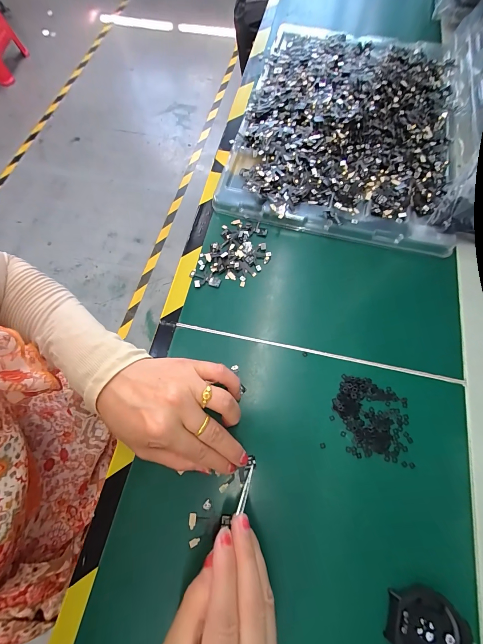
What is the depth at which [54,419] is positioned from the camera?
35.2 centimetres

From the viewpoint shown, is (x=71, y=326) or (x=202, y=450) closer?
(x=202, y=450)

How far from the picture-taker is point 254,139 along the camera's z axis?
350 mm

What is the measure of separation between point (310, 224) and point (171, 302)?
18.0 cm

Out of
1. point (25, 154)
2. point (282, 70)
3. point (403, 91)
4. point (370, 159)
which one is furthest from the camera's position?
point (25, 154)

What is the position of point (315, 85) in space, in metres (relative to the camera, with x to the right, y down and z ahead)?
(0.101, -0.323, 0.366)

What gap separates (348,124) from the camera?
1.140 feet

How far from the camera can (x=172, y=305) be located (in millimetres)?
285

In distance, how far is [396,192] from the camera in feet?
1.027

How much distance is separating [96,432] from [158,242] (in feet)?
3.472

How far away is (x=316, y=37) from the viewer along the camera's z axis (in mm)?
447

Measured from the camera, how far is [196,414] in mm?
205

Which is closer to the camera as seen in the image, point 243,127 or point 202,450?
point 202,450

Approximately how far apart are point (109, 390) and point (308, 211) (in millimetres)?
275

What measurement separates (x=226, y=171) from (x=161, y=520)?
14.68 inches

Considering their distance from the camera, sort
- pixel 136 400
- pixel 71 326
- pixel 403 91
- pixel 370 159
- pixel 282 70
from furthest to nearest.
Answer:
pixel 282 70 > pixel 403 91 > pixel 370 159 > pixel 71 326 > pixel 136 400

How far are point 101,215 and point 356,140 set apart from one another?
52.89 inches

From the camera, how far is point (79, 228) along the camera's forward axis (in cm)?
131.7

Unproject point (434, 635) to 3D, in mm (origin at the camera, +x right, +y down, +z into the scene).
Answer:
(138, 224, 192)

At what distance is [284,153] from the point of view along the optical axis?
1.097 feet

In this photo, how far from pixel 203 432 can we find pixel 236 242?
203mm

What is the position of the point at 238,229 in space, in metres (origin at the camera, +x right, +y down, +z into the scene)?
(-0.003, -0.110, 0.319)

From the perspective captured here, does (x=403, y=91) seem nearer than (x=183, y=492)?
No
